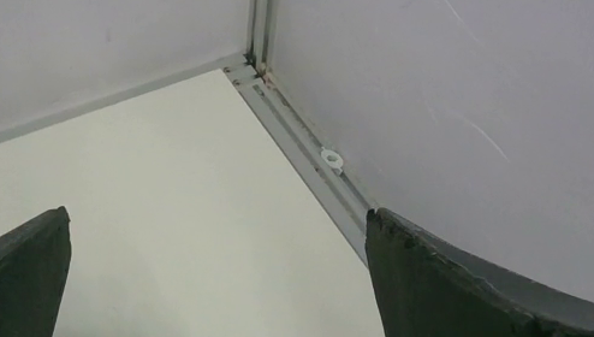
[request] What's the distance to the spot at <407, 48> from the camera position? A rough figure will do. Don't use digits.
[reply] fifty-three centimetres
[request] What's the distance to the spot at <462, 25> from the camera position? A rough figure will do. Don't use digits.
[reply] forty-six centimetres
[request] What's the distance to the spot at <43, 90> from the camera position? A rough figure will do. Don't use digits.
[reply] sixty-two centimetres
